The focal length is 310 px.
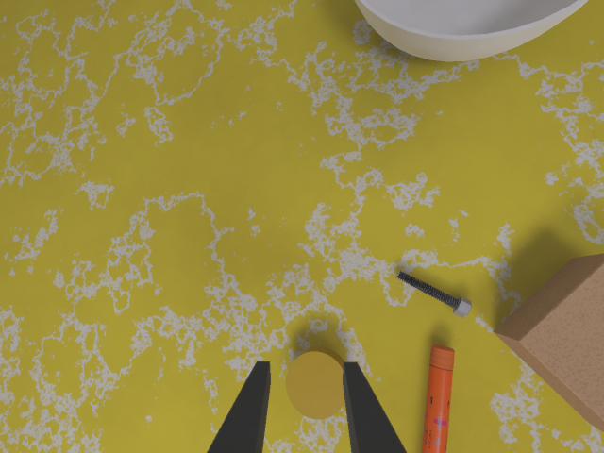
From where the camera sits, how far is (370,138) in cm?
27.5

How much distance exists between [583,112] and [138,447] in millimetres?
460

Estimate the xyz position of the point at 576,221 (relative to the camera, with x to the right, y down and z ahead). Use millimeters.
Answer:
(202, -4, 226)

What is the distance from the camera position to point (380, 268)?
0.823 feet

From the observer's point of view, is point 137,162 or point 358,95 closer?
point 358,95

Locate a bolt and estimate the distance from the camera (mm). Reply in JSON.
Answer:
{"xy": [440, 295], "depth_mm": 228}

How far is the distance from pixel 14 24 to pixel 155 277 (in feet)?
1.423

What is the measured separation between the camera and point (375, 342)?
0.791ft

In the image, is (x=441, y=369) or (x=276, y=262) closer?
(x=441, y=369)

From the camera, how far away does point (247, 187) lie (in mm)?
293

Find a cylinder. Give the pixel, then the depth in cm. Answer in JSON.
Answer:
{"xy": [316, 383], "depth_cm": 22.5}

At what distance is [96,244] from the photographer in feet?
1.047

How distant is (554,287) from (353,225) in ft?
0.472

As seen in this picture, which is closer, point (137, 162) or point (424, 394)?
point (424, 394)

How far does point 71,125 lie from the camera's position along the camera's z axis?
361 mm

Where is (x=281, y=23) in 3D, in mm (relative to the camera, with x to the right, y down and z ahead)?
(-21, -213, 321)

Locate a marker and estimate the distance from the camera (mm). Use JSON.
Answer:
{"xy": [438, 399], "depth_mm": 211}

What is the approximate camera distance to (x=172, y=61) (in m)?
0.345

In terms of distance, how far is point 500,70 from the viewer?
261mm

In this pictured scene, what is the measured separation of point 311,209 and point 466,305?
0.464 feet

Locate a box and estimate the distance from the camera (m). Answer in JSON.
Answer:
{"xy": [565, 335], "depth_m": 0.180}
